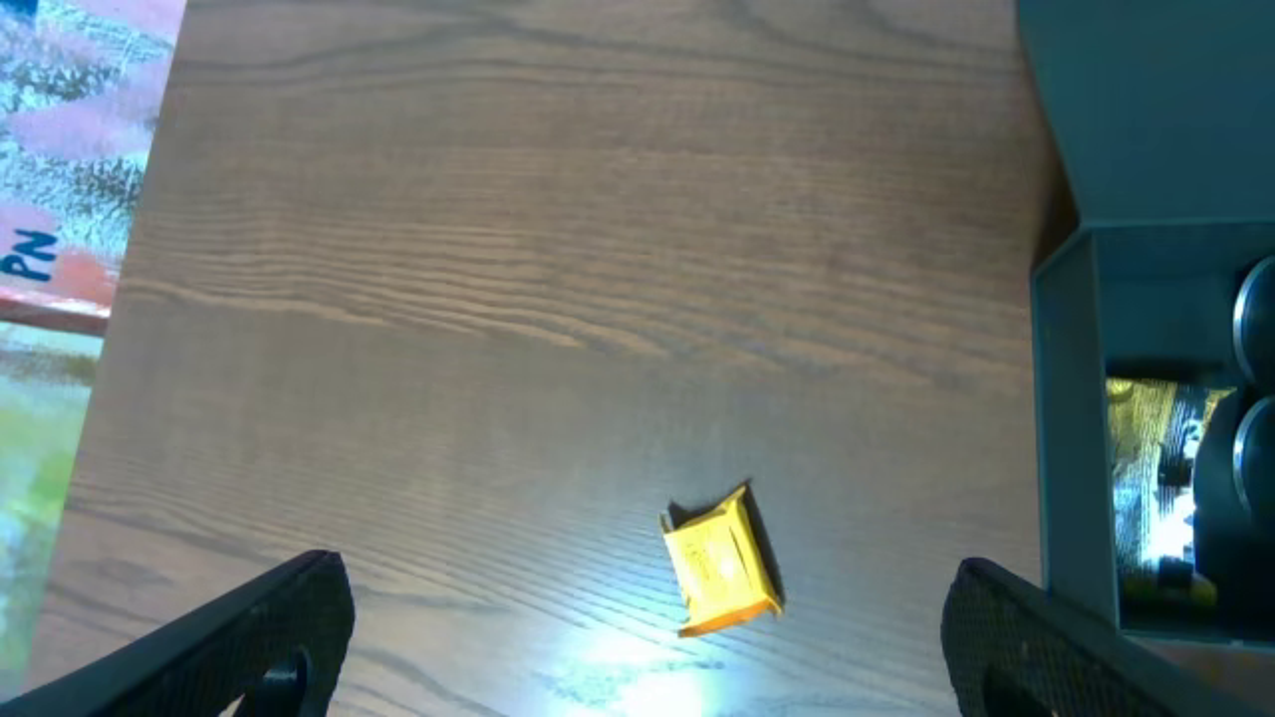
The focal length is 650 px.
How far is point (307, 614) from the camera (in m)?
0.085
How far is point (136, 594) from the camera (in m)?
0.518
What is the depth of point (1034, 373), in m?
0.364
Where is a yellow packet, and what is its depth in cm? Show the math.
Pixel: (724, 580)
Edges: (700, 516), (731, 623)
Size in the image = √((731 − 700)² + (623 − 516)²) = 111 px
Actual size ≈ 6.3 cm
Distance from the camera = focal length × actual size ÷ size in the image = 650 × 6.3 ÷ 111 = 36.9 cm
